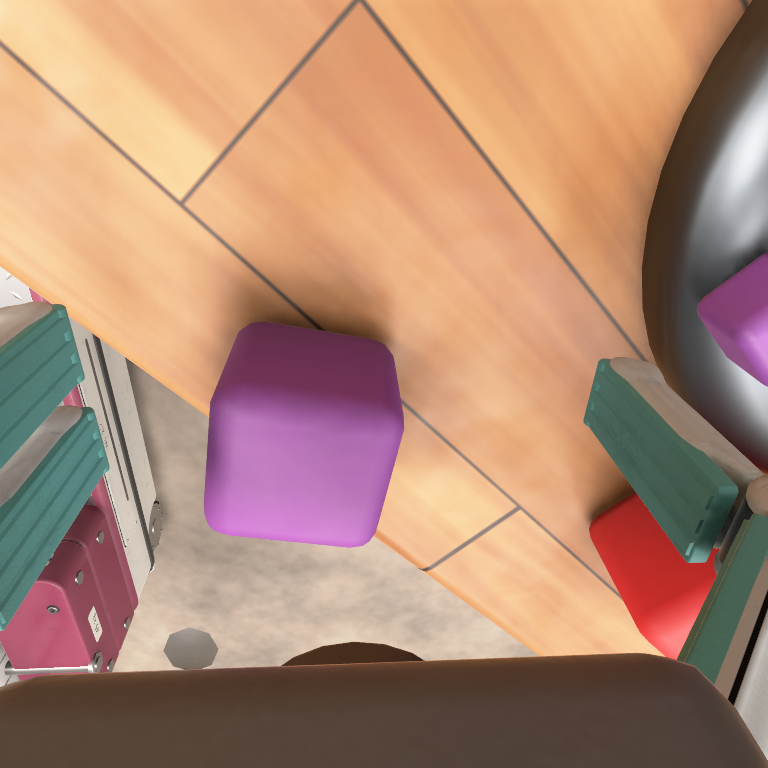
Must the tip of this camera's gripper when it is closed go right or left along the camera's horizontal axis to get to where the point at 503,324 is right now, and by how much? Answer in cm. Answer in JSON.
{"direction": "right", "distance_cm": 4.8}

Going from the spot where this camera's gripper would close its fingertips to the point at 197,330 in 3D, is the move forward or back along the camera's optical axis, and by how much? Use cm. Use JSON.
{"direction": "forward", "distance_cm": 4.0}

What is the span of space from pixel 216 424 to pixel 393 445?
0.04 m

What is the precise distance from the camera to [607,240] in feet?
0.54

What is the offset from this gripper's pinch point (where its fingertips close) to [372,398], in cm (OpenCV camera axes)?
(0.6, 0.2, 0.7)

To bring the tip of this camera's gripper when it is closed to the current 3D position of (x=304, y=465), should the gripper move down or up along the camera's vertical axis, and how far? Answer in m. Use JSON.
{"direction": "down", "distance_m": 0.019}

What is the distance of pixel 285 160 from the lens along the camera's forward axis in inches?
5.87

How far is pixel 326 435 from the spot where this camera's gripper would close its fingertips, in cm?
1.2

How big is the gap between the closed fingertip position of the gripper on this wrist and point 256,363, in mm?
27

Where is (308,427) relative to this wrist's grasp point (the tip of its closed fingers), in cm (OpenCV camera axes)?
(-1.0, 0.9, 0.1)

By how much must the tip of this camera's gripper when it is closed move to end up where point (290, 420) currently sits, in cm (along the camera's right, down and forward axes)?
(-1.4, 0.7, 0.0)

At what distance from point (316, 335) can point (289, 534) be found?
0.190ft

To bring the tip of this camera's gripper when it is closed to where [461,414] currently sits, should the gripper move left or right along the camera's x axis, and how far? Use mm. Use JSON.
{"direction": "right", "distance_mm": 36}

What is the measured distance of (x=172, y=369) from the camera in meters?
0.18

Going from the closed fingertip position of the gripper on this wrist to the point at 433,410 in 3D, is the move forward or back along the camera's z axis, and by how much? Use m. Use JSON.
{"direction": "forward", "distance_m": 0.060}

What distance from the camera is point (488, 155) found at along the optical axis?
0.15m

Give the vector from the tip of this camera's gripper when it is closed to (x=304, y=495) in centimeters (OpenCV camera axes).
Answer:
(-1.2, 2.8, 1.1)

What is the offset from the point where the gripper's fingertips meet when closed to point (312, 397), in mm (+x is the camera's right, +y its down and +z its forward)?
(-9, 2, 2)

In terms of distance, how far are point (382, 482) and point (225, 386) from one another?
1.87 inches

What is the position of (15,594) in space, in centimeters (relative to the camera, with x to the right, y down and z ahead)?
(-6.7, 3.8, 10.0)
